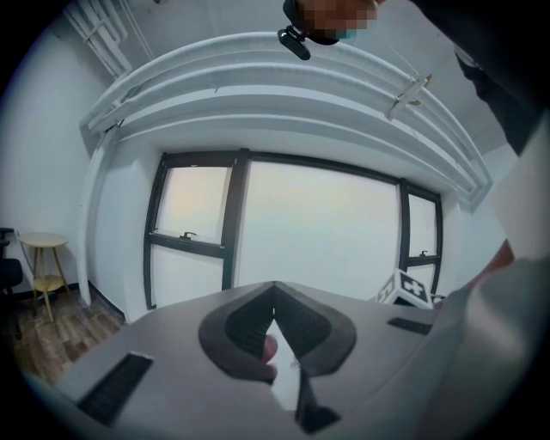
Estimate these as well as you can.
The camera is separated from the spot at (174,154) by 1041mm.
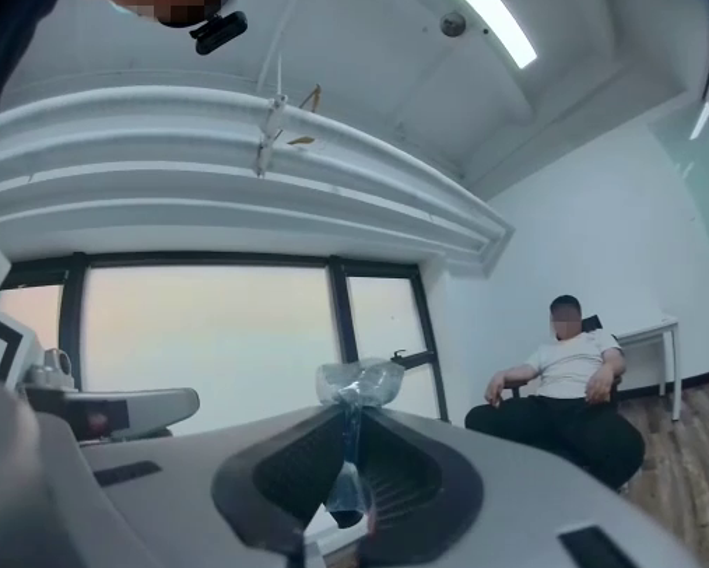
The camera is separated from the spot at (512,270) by 2034mm.
